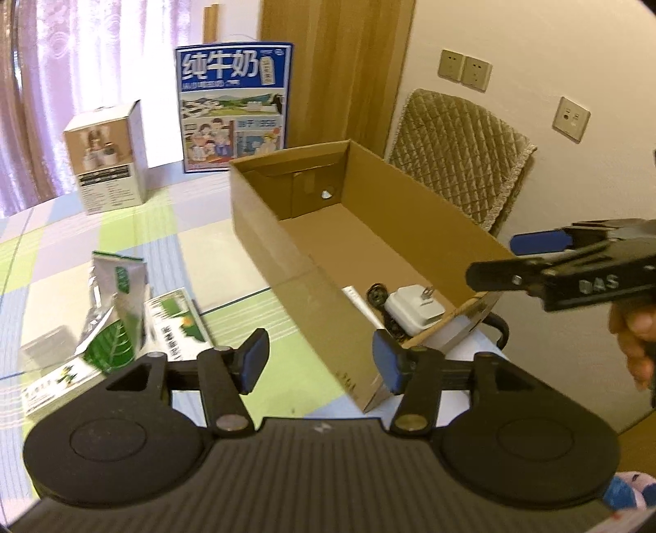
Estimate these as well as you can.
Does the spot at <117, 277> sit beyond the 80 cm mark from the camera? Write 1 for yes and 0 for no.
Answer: 0
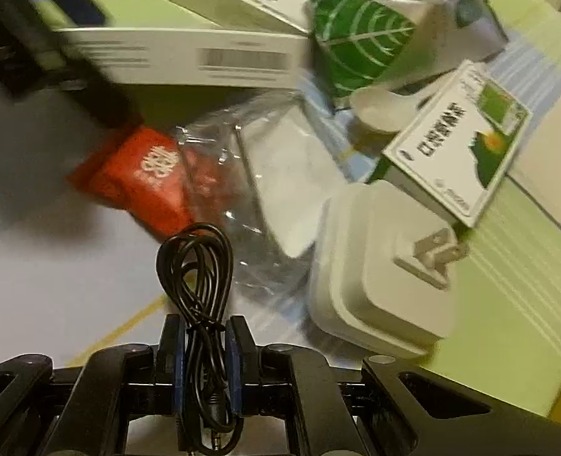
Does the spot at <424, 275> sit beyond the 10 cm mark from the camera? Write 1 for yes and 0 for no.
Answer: 1
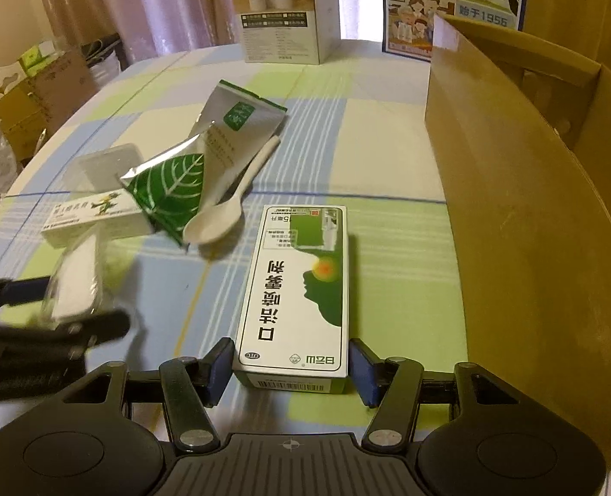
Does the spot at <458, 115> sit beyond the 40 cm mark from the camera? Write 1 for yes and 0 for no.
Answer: 0
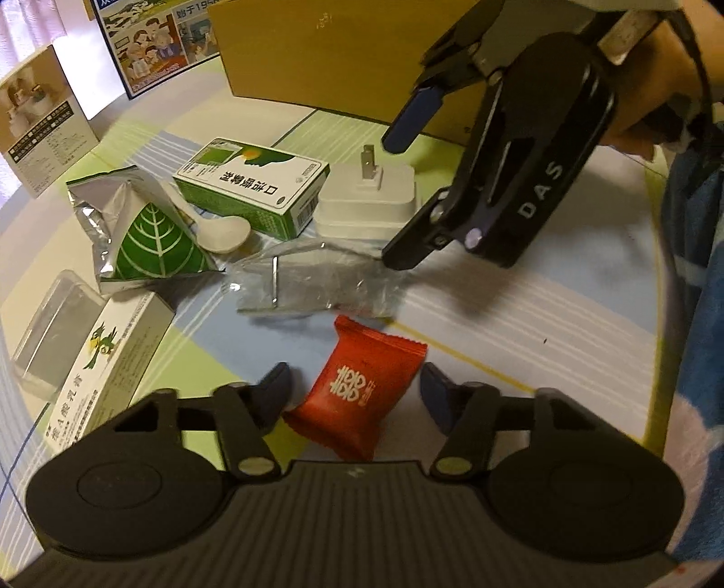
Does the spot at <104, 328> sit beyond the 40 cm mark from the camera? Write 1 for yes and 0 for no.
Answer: 0
